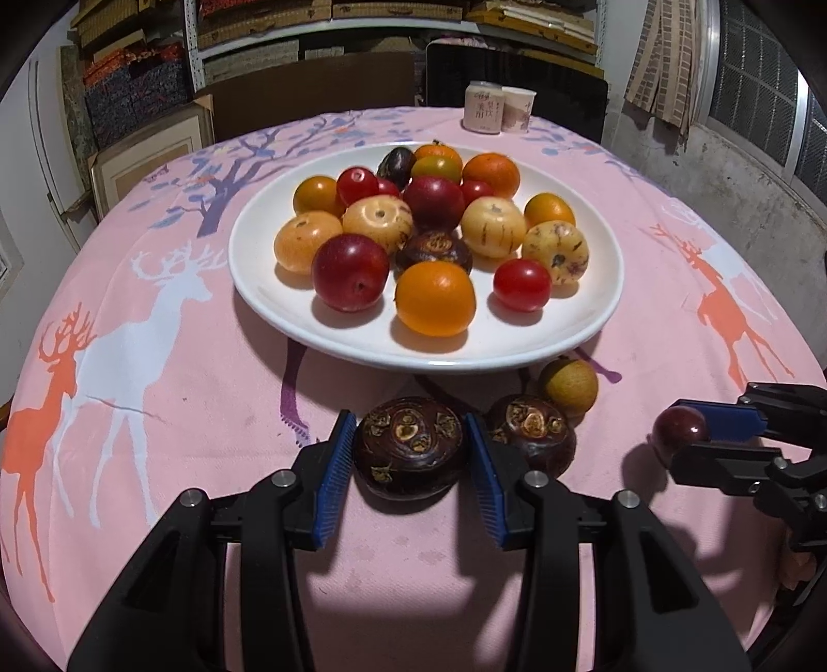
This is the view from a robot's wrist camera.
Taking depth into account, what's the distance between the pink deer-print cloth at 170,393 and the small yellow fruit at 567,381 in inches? 7.8
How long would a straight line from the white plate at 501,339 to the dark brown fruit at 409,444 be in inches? 3.1
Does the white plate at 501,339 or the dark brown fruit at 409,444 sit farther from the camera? white plate
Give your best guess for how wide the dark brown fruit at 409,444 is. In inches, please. 1.6
